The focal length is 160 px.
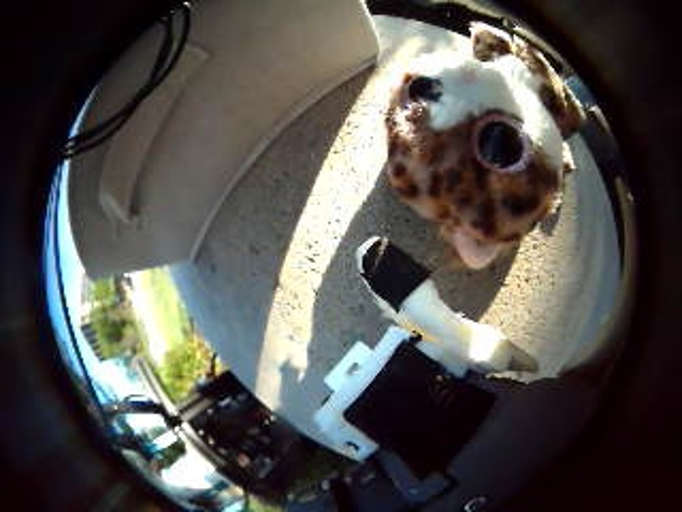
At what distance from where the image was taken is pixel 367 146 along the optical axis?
0.292ft

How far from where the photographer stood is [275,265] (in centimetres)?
12.3

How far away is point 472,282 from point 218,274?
23.5 cm

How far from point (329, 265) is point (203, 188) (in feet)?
0.41

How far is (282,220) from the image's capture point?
116mm

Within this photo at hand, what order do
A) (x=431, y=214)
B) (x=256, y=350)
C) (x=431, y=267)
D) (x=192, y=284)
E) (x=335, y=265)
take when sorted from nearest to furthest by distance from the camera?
(x=431, y=214), (x=431, y=267), (x=335, y=265), (x=256, y=350), (x=192, y=284)

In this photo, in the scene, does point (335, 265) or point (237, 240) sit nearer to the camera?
point (335, 265)

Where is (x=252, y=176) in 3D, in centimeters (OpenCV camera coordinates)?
(-7.6, -6.6, 12.2)

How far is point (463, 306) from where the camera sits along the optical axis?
80 millimetres

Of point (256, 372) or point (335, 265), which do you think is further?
point (256, 372)

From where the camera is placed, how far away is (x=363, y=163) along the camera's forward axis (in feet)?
0.30

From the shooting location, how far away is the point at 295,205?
11.0cm

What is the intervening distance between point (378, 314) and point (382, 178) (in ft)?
0.28

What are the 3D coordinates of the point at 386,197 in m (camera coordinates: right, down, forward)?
(0.027, -0.032, 0.089)

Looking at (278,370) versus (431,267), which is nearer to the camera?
(431,267)

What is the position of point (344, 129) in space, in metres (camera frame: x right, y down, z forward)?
(0.003, -0.082, 0.092)

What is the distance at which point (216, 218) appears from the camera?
148 mm

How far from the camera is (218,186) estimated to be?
0.376 feet

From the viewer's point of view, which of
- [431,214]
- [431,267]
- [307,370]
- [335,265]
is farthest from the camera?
[307,370]

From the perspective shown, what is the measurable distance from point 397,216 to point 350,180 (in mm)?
36

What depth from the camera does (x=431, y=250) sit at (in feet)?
0.28

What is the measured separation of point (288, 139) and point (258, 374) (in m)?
0.27
